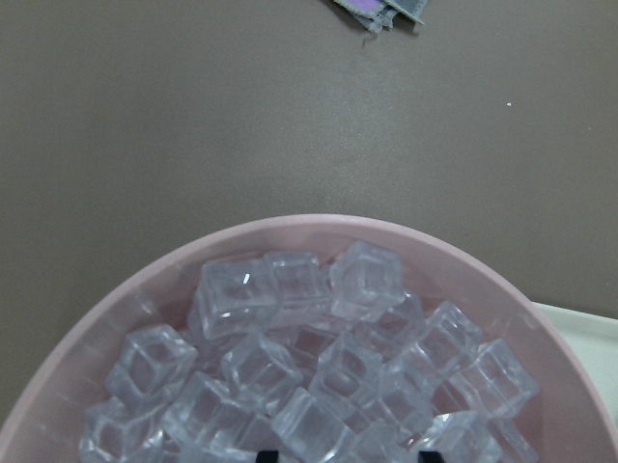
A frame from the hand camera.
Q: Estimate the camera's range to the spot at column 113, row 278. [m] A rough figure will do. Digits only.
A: 0.24
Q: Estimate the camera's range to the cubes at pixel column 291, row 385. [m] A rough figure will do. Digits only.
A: 0.18
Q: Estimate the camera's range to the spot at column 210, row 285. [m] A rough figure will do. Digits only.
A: 0.15
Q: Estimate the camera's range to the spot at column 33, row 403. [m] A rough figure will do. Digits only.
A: 0.12
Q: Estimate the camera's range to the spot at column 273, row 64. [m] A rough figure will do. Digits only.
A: 0.29
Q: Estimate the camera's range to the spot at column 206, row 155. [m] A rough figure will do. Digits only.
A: 0.27
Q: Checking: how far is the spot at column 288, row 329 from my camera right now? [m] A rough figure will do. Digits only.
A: 0.18
